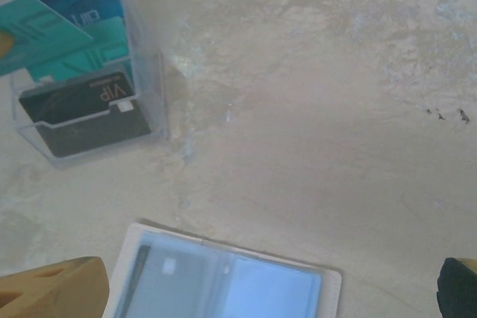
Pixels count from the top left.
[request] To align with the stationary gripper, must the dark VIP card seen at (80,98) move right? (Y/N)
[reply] Y.
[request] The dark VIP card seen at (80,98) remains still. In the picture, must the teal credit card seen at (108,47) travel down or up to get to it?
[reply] down
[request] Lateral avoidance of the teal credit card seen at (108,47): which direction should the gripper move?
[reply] right
